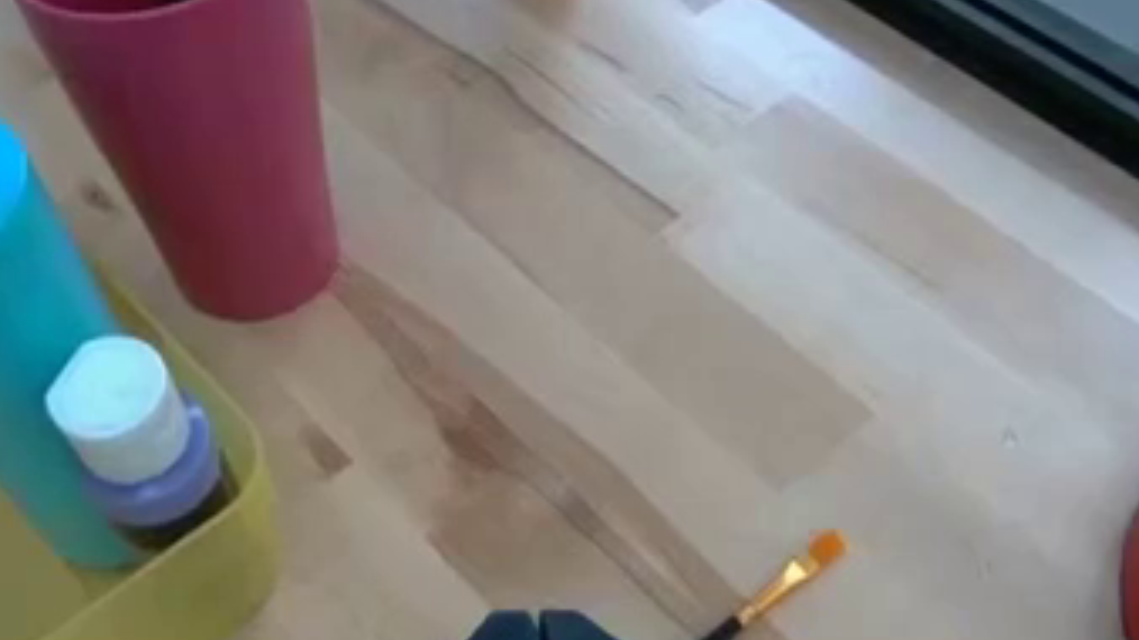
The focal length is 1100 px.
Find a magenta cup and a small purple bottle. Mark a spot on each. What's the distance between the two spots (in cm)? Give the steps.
Magenta cup: pixel (193, 69), depth ≈ 26.8 cm
Small purple bottle: pixel (139, 436), depth ≈ 23.2 cm
Offset in the image plane ≈ 9.1 cm
Depth offset = 26.8 − 23.2 = 3.6 cm
Total distance = √(offset in the image plane² + depth offset²) = √(9.1² + 3.6²) = 9.8 cm
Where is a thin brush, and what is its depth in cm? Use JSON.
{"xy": [830, 544], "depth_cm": 31.6}
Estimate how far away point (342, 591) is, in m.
0.320
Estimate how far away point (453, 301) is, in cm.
36.9
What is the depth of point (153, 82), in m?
0.271
